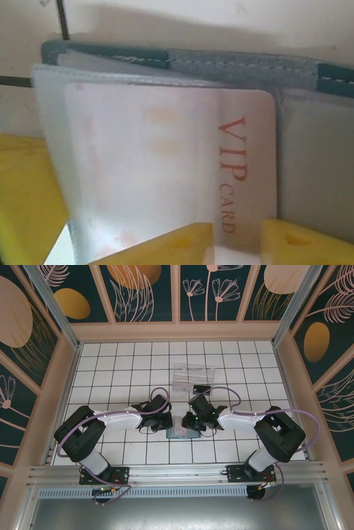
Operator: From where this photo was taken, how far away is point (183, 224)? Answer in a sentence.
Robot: Its depth is about 104 mm.
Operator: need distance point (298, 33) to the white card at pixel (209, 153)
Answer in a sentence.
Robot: I get 34 mm.
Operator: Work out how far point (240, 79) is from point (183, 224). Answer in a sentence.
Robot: It's about 40 mm.
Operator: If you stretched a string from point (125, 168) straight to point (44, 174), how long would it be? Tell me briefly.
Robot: Close to 30 mm.
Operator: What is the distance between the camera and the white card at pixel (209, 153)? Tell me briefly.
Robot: Somewhere near 93 mm.
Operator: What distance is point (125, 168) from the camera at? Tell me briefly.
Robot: About 108 mm from the camera.
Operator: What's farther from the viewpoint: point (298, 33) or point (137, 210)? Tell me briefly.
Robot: Point (137, 210), I'd say.
